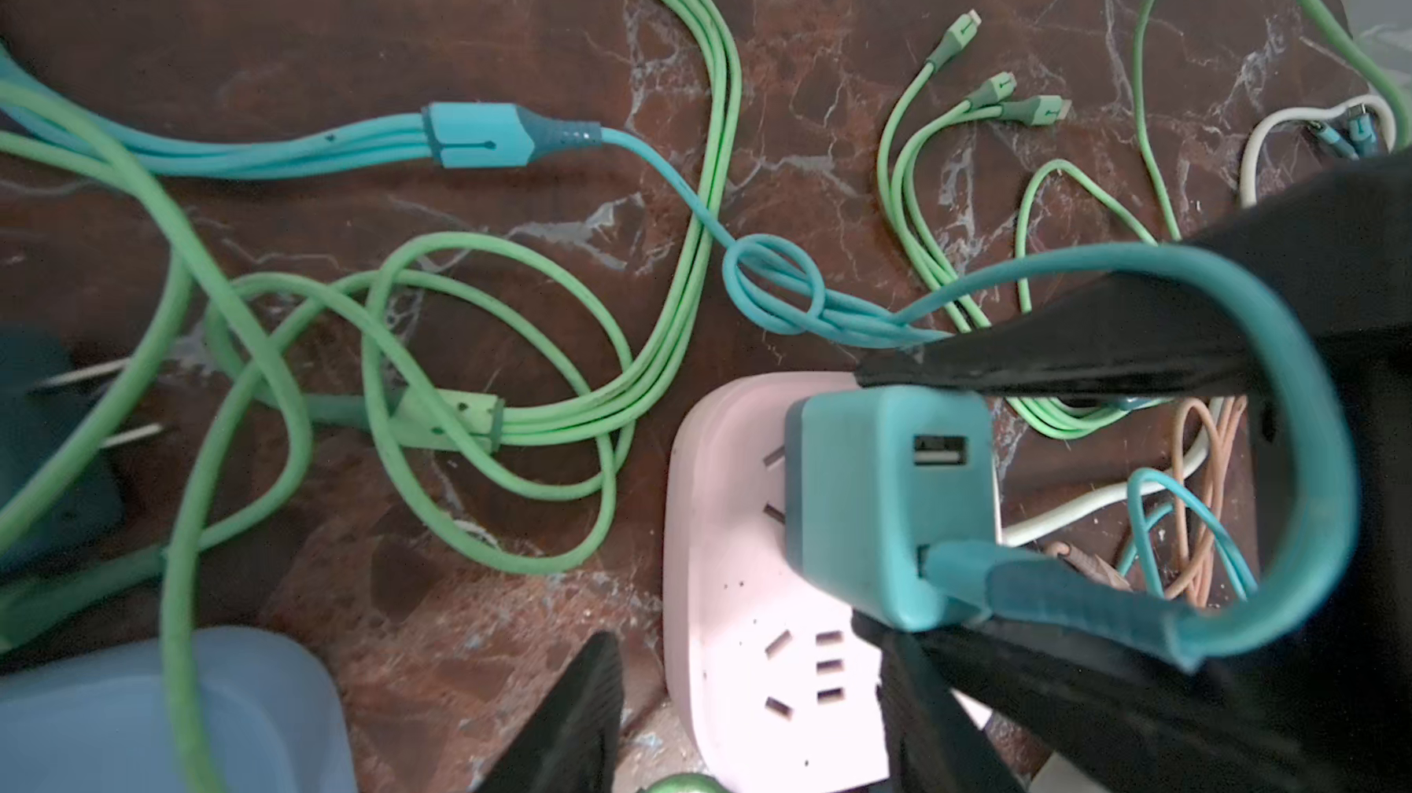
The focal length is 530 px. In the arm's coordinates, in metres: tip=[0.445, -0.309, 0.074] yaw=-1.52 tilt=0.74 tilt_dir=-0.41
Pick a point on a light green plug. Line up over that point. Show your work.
Light green plug: at (962, 32)
Where the gripper would land: (695, 621)
Gap right in the picture ≈ 0.114 m
Gap up in the picture ≈ 0.193 m
Picture right, in the arm's axes = (cos(yaw), sin(yaw)) = (cos(-1.52), sin(-1.52)) = (0.051, -0.999)
Picture up, in the arm's axes = (-sin(yaw), cos(yaw)) = (0.999, 0.051)
Move = gap right × picture right + gap up × picture up = 0.114 × (0.051, -0.999) + 0.193 × (0.999, 0.051) = (0.199, -0.104) m
Target = tip + move = (0.445, -0.309) + (0.199, -0.104) = (0.644, -0.413) m
Distance to move = √(0.199² + (-0.104)²) = 0.225 m
Lined up before the move (within 0.02 m)? 0.225 ≥ 0.02, so no
